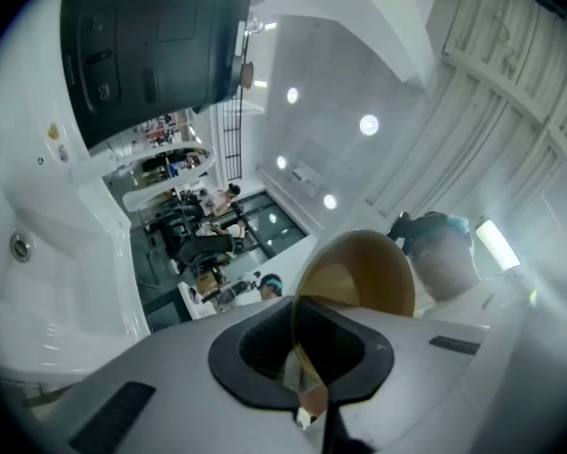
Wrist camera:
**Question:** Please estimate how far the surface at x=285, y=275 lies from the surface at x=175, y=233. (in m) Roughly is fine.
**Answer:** 3.81 m

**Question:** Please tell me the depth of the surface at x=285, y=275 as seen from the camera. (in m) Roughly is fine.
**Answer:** 4.70 m

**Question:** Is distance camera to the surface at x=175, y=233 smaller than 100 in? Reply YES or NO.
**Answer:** YES

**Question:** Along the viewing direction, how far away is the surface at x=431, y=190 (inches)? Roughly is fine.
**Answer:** 48 in

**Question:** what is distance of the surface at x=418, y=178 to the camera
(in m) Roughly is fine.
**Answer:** 1.29 m

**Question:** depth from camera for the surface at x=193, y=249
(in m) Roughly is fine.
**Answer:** 1.39 m

